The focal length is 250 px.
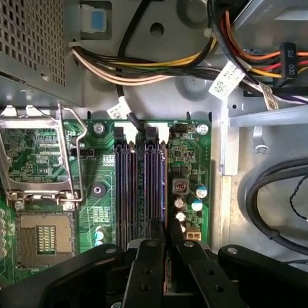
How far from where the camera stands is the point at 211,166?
18.9 centimetres

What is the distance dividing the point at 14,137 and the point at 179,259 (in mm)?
136

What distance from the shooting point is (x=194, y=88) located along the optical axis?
0.609 feet

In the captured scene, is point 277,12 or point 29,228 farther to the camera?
point 29,228

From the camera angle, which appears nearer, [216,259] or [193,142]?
[216,259]

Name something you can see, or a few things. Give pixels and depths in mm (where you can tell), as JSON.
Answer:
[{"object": "slot bank", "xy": [141, 186], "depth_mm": 165}, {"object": "bundled cables", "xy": [134, 71]}, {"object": "empty processor socket", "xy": [45, 238], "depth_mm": 179}]

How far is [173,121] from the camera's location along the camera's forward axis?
17.7 cm

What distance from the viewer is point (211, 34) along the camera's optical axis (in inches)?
6.00

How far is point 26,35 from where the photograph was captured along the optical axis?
0.093 metres

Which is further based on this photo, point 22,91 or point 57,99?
point 57,99

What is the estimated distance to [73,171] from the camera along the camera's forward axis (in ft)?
0.565

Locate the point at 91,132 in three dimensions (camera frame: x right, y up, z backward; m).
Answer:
(-0.043, 0.015, -0.175)

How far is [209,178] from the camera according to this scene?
0.183 m

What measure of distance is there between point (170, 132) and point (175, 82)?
0.039m

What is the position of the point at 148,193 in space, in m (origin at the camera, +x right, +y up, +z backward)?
(-0.004, -0.025, -0.163)

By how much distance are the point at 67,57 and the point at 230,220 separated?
164 millimetres

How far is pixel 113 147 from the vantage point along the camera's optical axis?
0.176 metres
